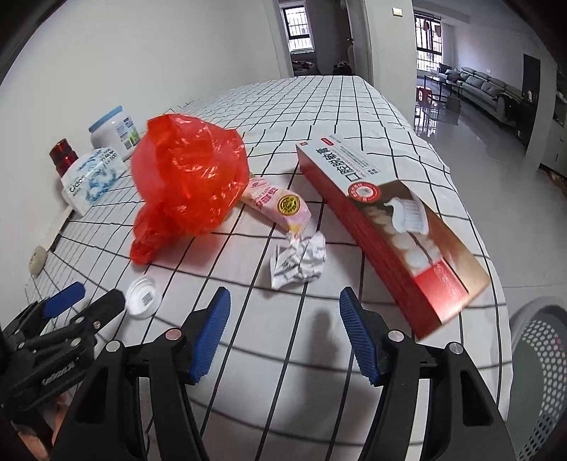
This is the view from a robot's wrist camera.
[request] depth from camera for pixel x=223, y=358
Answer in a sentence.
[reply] The photo places pixel x=223, y=358 at a depth of 0.126 m.
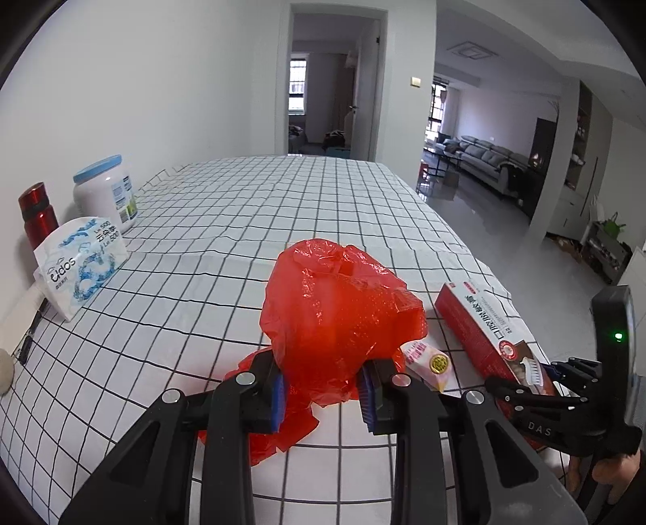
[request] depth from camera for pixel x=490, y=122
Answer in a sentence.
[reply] The photo places pixel x=490, y=122 at a depth of 3.901 m.
